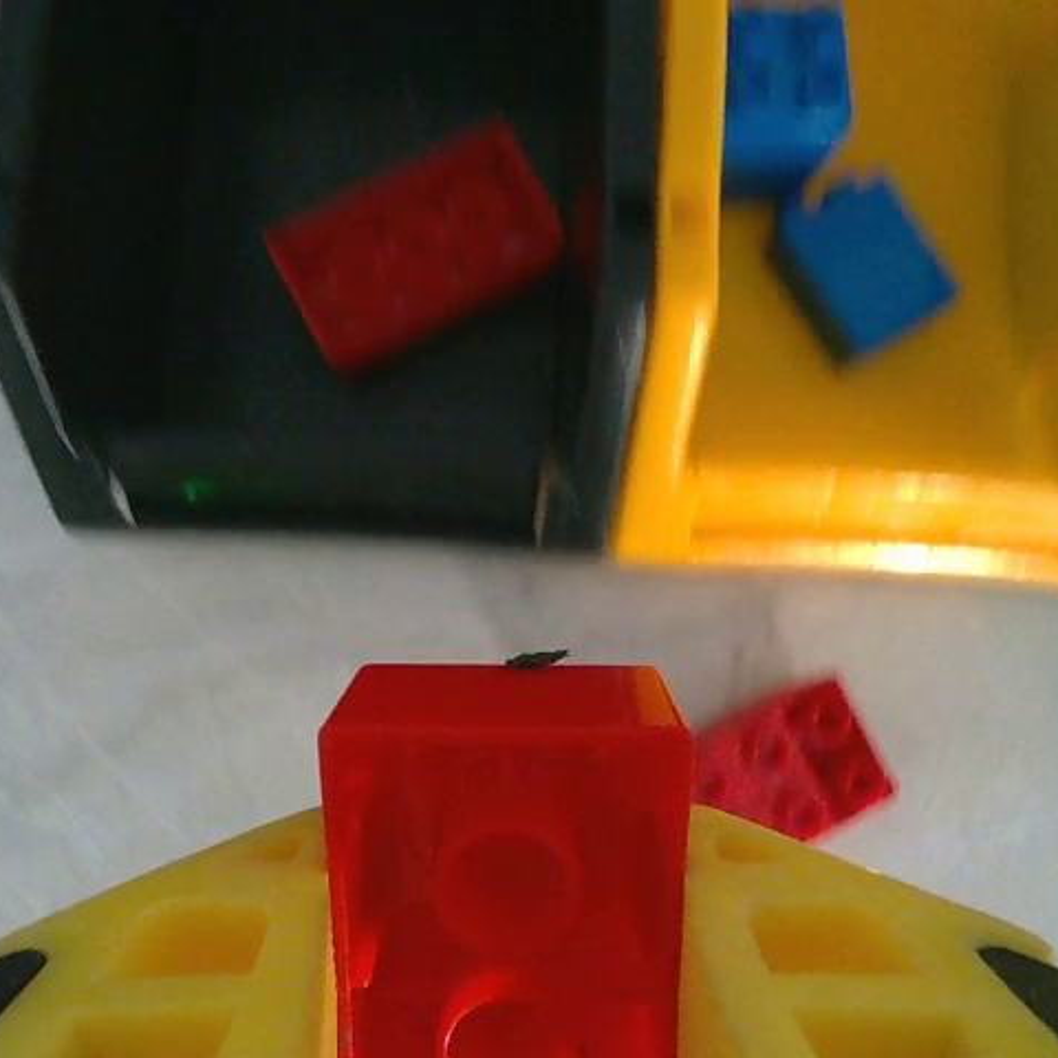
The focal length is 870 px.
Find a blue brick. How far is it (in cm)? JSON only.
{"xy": [869, 281], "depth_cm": 21.3}
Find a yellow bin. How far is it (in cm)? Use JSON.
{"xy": [1030, 439], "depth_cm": 22.0}
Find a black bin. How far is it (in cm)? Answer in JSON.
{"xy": [153, 131], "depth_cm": 20.0}
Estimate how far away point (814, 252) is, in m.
0.21
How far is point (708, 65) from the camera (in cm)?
15.3
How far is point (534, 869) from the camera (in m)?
0.07
